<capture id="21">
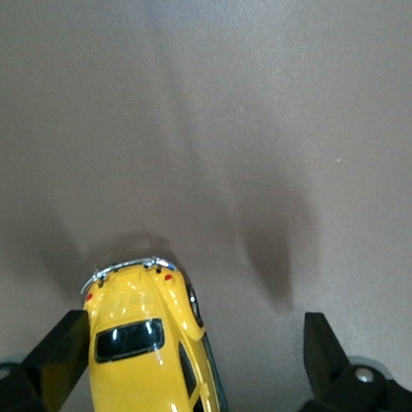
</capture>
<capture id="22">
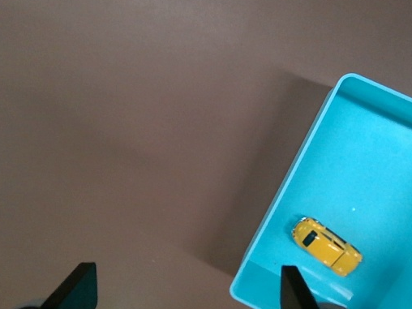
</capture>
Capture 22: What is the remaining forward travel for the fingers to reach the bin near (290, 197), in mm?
Estimated 321 mm.

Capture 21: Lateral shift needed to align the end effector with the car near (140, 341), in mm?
It's 20 mm left.

